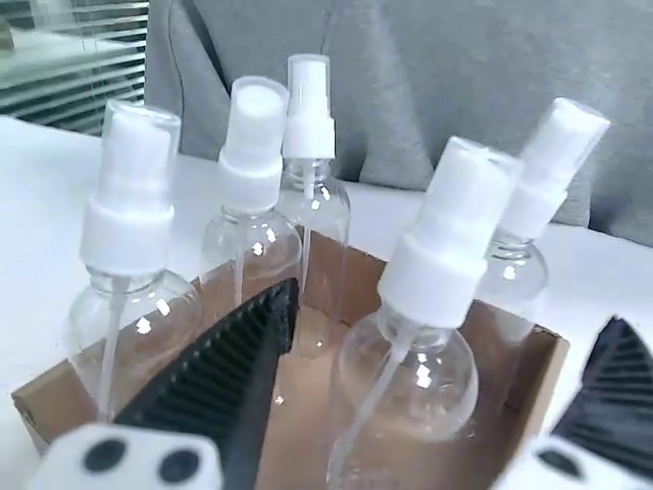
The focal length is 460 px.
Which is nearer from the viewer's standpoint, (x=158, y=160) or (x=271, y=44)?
(x=158, y=160)

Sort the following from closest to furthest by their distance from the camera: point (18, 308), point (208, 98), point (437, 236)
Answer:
point (437, 236)
point (18, 308)
point (208, 98)

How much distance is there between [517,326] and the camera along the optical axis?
18.5 cm

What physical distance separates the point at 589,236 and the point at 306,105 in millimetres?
342

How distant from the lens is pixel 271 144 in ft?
0.525

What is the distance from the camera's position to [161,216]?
0.127m

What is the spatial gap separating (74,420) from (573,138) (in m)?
0.220

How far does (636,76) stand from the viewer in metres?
0.317

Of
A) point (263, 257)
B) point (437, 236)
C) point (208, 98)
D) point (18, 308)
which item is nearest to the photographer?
point (437, 236)

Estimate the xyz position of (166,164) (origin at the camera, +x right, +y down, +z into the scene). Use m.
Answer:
(-0.046, -0.022, 0.124)

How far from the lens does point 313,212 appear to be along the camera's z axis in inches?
8.46

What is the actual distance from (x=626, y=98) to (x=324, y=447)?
0.309 m

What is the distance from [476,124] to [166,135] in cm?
30.5

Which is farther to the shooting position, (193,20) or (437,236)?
(193,20)

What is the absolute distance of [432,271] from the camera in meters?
0.110

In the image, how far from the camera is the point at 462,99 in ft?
1.204

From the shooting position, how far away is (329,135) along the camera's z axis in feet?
0.684

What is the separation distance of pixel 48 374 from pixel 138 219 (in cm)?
9.9

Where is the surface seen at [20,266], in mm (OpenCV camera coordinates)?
(-246, 17, 358)

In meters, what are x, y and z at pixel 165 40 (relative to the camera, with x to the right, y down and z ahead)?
(-0.160, -0.191, 0.430)

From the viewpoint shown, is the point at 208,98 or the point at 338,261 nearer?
the point at 338,261

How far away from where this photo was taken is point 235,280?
0.595 ft
